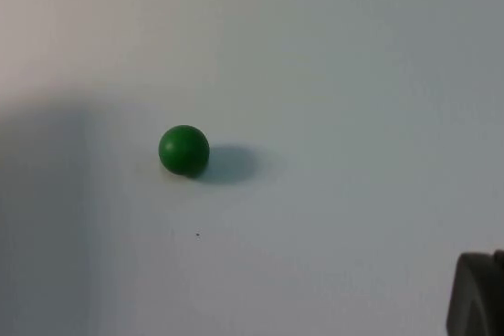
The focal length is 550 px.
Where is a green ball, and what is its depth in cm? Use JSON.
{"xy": [183, 147], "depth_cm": 45.3}
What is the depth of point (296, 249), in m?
0.432
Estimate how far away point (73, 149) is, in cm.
51.0
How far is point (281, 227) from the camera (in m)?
0.445
